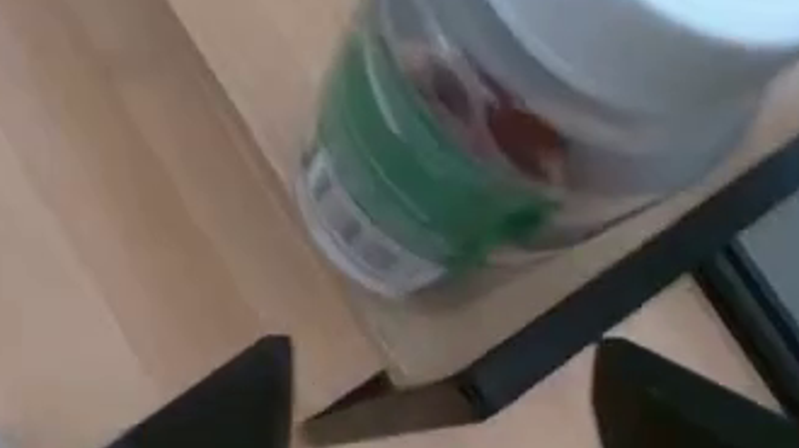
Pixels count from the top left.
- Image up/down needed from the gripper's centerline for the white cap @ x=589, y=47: up
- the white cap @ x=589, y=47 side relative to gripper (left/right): right
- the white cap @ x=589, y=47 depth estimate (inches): 4
